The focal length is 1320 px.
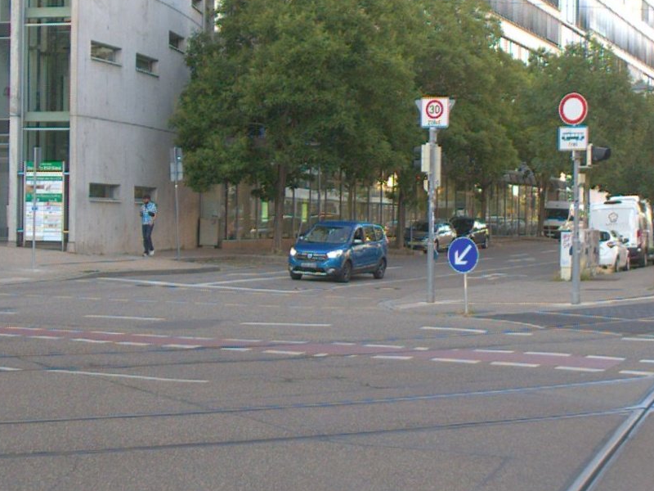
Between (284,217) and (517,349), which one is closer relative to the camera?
(517,349)

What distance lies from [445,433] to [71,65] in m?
32.7

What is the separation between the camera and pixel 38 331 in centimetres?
2072

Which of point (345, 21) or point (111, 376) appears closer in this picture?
point (111, 376)

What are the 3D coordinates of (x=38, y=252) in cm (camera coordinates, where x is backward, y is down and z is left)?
(-3594, 19, 791)

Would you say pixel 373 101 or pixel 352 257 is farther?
pixel 373 101

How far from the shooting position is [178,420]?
11023 mm

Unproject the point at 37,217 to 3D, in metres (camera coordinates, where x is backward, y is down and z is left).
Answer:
(-41.38, -0.84, 9.16)

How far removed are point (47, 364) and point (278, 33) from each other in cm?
2912

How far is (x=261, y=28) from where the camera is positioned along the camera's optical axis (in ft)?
142

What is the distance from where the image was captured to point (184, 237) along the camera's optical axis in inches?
1967

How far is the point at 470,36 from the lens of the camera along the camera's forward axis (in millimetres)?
57010

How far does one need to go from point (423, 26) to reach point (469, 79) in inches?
449

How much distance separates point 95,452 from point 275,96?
112 feet

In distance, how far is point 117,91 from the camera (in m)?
43.3

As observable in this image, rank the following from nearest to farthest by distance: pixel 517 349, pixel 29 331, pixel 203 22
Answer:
pixel 517 349 → pixel 29 331 → pixel 203 22

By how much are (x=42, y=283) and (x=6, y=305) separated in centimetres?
707

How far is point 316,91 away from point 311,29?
193 cm

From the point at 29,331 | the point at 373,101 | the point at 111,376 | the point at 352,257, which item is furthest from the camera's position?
the point at 373,101

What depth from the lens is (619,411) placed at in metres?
11.9

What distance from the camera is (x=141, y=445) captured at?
960cm

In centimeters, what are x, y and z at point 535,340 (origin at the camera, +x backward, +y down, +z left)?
(-1936, 132, -303)

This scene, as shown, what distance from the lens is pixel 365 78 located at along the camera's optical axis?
46493 millimetres
